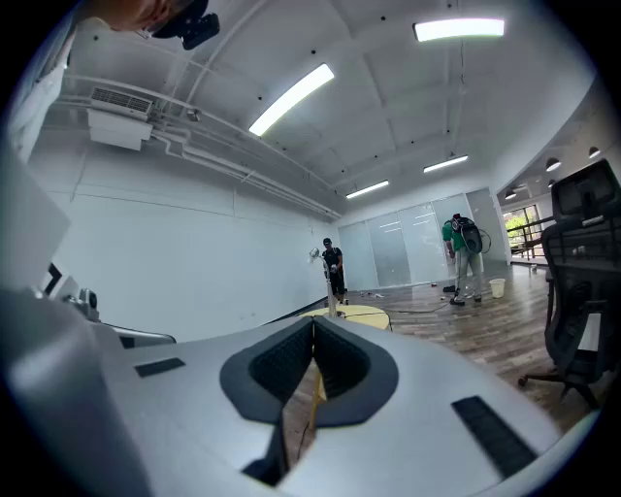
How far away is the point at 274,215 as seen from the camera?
3.602 meters

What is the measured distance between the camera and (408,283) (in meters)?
4.138

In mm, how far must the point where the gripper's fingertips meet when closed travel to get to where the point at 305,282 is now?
3952

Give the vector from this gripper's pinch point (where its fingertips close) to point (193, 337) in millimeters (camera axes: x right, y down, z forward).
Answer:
(-1784, 1337, 1526)

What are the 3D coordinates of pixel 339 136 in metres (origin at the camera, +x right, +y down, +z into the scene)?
(0.631, -2.544, 2.914)

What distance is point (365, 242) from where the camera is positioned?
5.138 metres

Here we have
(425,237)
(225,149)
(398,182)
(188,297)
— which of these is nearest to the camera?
(188,297)

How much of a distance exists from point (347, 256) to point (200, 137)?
556.9 centimetres

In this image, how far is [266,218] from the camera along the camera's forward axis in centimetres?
338.5

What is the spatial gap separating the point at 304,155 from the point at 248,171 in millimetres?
1698

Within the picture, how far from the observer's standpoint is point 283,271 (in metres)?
3.433

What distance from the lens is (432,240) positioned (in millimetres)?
3805

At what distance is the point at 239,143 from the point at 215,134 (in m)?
0.484

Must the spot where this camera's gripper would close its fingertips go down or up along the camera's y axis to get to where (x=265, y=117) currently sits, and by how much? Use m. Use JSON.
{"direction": "up", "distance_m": 1.677}

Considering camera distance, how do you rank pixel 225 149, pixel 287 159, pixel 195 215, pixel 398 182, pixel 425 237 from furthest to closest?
pixel 398 182 → pixel 425 237 → pixel 287 159 → pixel 225 149 → pixel 195 215

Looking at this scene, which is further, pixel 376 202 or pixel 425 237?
pixel 376 202

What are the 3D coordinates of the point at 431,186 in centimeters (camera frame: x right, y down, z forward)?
(389.3, -191.7, 380.3)

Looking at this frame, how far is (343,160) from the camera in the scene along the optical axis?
3963 millimetres

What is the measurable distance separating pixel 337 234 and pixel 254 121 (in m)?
4.822

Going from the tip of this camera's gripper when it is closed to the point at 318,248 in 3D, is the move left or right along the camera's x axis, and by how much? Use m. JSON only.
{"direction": "right", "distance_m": 0.233}

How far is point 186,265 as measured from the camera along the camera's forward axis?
1.850 m

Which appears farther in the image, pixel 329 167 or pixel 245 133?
pixel 329 167

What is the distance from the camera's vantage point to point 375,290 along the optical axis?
14.734ft

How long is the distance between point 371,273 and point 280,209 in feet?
12.111

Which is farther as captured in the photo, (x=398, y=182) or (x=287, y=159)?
(x=398, y=182)

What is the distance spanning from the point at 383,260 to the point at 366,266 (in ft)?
2.157

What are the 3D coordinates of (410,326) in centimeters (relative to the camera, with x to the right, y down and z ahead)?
(145.3, 119.3, 174.6)
